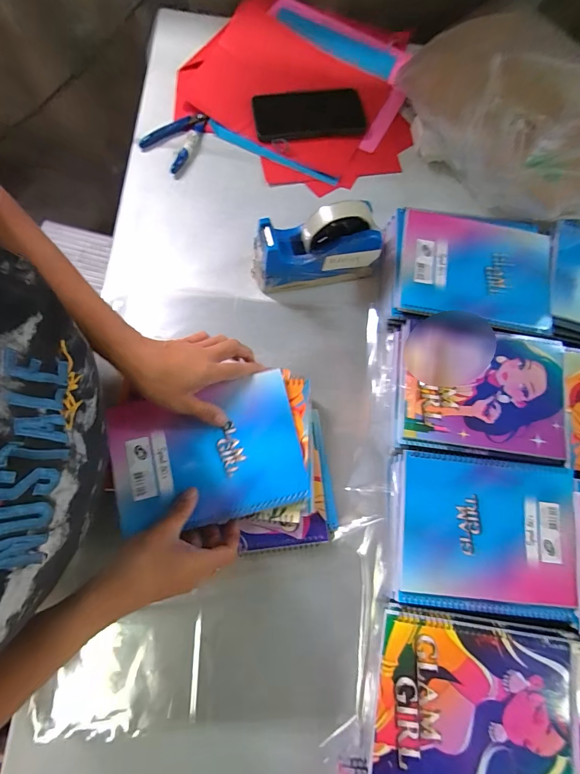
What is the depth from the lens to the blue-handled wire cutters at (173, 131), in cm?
53.4
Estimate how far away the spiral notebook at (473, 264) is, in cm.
47.1
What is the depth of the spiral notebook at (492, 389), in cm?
43.1
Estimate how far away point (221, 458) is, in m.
0.385
